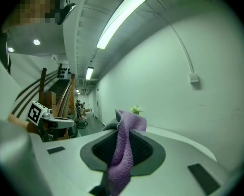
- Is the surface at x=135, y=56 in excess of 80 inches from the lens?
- No
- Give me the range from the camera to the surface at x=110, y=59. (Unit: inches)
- 79.2 inches
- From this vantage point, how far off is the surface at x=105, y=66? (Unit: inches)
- 95.3 inches
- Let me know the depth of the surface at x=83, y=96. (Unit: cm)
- 491.6 centimetres
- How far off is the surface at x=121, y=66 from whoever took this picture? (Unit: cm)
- 144.1 centimetres
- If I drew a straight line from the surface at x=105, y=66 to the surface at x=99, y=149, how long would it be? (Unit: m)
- 2.826 metres
